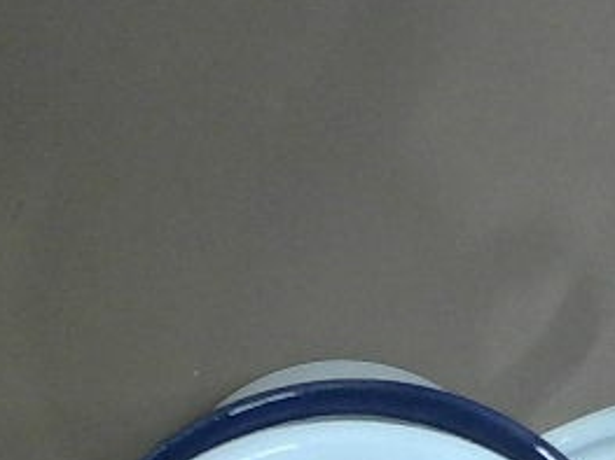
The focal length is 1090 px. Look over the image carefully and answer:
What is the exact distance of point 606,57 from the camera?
0.917 ft

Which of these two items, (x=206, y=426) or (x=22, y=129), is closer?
(x=206, y=426)

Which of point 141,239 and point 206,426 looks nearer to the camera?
point 206,426

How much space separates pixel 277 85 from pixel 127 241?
56 millimetres

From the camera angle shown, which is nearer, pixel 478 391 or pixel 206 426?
pixel 206 426

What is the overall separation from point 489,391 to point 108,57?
0.130 m

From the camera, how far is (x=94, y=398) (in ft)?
0.916

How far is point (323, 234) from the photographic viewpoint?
0.917 ft

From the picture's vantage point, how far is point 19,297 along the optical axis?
0.280 m

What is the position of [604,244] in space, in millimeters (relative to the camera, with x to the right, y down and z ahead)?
(75, 4, 278)

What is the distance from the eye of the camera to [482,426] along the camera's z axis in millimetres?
186

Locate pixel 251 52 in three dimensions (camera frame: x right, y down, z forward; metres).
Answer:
(-0.014, -0.045, 0.281)

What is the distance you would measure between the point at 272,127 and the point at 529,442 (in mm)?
122

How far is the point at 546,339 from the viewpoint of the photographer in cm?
27.8

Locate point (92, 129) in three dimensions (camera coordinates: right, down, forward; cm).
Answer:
(-5.5, -2.6, 28.1)

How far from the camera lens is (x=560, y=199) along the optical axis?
27.9 cm

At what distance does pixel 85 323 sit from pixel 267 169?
0.062 meters

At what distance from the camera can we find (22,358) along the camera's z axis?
280mm

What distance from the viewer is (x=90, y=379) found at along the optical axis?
0.916 feet

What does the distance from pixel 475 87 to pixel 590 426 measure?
9.1cm

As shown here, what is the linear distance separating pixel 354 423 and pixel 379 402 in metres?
0.019
